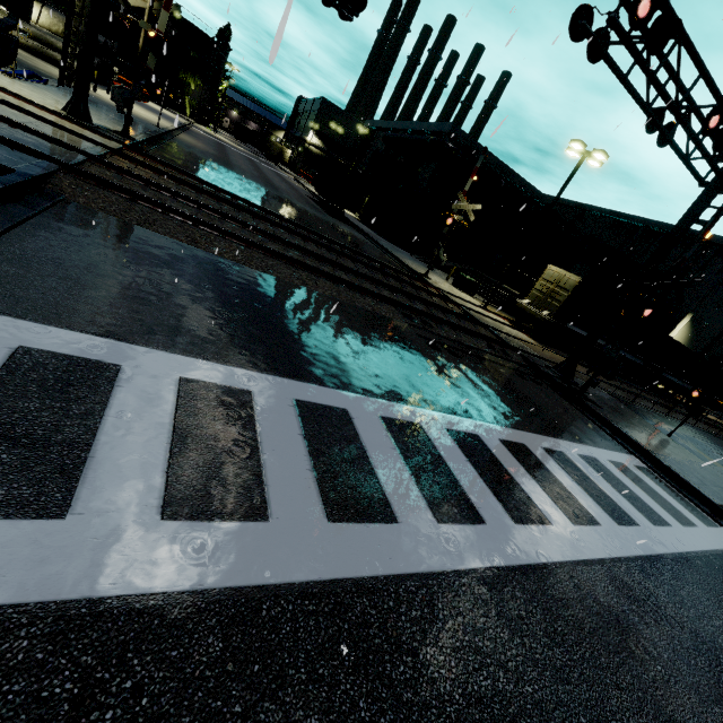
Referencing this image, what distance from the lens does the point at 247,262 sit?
348 inches

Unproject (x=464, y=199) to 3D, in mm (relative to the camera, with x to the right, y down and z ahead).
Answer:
(5911, -9270, 20672)

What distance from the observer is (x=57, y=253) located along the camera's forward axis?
5.15m

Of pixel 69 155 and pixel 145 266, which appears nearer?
pixel 145 266

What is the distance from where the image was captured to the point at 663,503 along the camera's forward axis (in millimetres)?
8227

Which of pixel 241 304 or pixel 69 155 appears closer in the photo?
pixel 241 304

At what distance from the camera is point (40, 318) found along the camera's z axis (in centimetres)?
388

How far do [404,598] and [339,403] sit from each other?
2696 millimetres

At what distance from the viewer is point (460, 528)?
4.17m

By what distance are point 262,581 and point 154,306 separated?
13.5 feet

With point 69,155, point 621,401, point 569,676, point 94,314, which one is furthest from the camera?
point 621,401

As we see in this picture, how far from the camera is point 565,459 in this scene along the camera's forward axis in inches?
303

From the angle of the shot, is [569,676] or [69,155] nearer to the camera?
[569,676]

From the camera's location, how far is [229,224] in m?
10.9

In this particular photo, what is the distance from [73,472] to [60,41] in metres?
43.8

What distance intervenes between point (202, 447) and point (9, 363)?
1.82 meters

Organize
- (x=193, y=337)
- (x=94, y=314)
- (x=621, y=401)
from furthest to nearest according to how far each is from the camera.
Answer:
(x=621, y=401)
(x=193, y=337)
(x=94, y=314)

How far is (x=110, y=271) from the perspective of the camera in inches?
213

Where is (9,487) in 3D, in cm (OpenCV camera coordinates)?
(-233, 83, 239)

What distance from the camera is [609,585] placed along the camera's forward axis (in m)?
4.58

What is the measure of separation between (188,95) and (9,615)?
77642mm

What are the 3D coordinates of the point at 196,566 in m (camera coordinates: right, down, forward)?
(-1.15, 1.42, 2.51)

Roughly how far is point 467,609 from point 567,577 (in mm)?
1877
